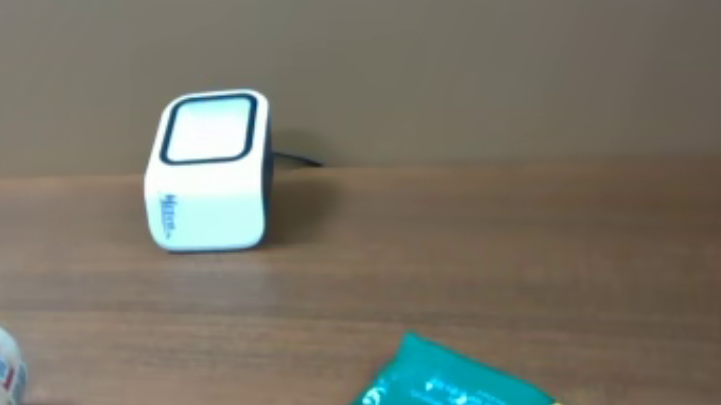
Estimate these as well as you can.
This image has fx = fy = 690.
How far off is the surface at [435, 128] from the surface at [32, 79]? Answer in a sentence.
As the crow flies, the surface at [32, 79] to the surface at [435, 128] is 37.7cm.
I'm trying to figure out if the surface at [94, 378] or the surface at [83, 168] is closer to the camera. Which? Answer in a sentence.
Out of the surface at [94, 378] and the surface at [83, 168], closest to the camera is the surface at [94, 378].
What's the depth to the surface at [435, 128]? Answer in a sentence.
Along the camera's viewing axis, the surface at [435, 128] is 61.1cm out.
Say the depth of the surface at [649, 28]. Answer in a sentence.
The estimated depth of the surface at [649, 28] from the camera is 56.2cm.
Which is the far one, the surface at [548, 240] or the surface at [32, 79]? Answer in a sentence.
Of the surface at [548, 240] and the surface at [32, 79], the one sitting further away is the surface at [32, 79].
